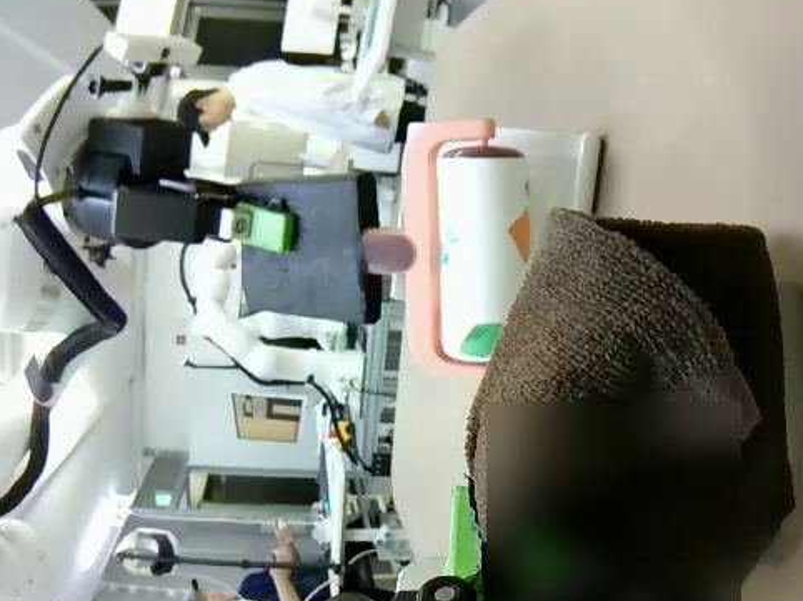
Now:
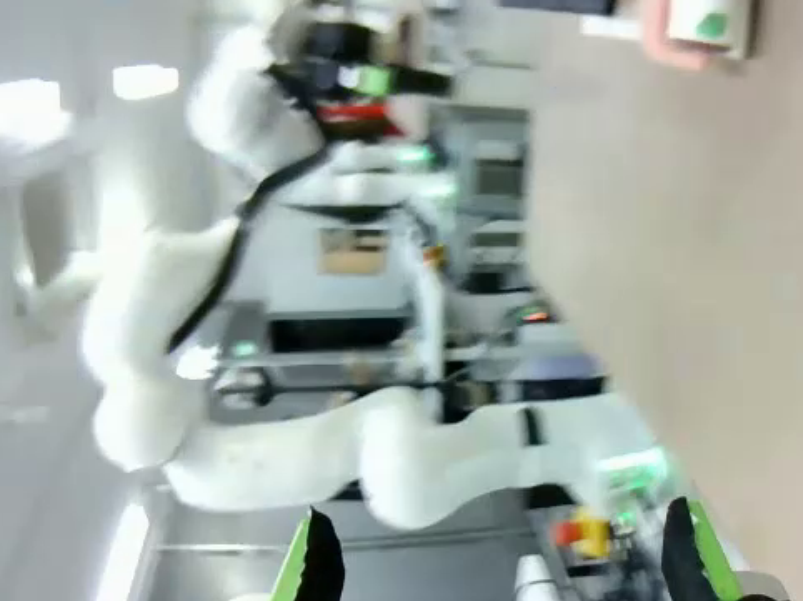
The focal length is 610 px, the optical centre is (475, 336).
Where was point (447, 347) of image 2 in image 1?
[348, 526]
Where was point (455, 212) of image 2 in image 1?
[361, 393]
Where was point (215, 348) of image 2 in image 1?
[132, 495]
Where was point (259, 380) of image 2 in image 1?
[157, 548]
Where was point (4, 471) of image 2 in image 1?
out of view
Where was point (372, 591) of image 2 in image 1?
out of view
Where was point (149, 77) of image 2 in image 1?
hidden
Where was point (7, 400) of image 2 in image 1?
out of view
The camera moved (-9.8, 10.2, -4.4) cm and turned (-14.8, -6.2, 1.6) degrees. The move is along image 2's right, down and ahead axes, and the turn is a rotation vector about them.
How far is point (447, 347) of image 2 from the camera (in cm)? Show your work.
Match in image 1: (348, 526)
Lens distortion: too large to triangulate
Depth by eye ≈ 244.5 cm
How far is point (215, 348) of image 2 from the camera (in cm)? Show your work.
Match in image 1: (132, 495)
Lens distortion: too large to triangulate
Depth by eye ≈ 525.0 cm
